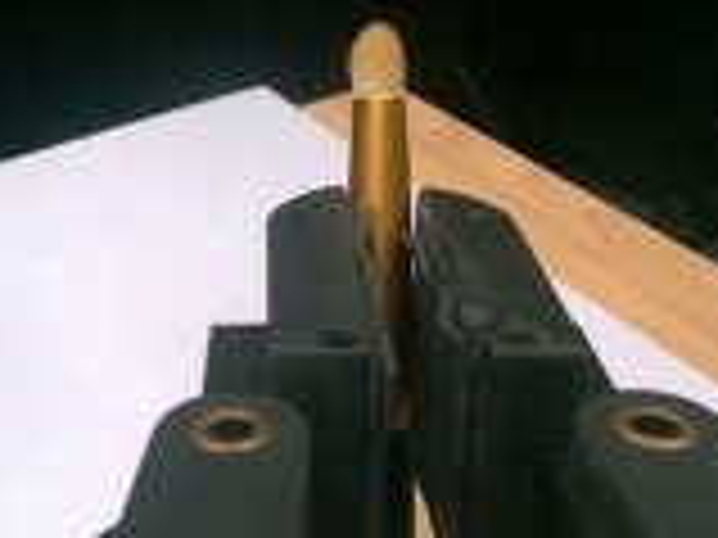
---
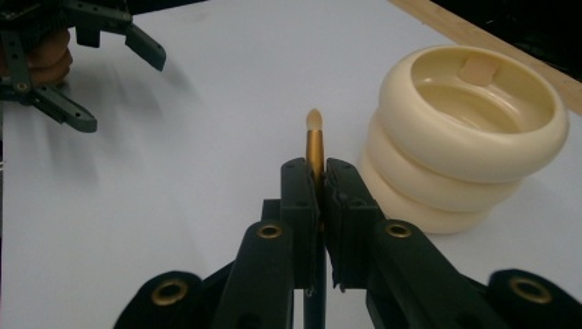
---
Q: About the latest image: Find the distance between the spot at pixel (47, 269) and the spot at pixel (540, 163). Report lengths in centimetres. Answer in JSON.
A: {"value_cm": 30.9}
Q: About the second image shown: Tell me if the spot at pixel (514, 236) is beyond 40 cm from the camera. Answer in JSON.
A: {"value": false}
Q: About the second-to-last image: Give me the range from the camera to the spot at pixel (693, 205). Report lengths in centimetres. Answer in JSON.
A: {"value_cm": 172.7}
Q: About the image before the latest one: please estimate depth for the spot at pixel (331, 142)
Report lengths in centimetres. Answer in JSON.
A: {"value_cm": 56.8}
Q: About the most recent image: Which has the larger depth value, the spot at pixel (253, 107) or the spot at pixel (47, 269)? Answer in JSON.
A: {"value": "spot at pixel (253, 107)"}
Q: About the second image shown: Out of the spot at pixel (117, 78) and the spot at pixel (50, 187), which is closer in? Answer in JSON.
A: {"value": "spot at pixel (50, 187)"}
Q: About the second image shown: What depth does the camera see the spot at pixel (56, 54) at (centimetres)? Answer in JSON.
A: {"value_cm": 25.5}
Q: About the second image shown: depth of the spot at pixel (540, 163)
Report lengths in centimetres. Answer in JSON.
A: {"value_cm": 15.5}
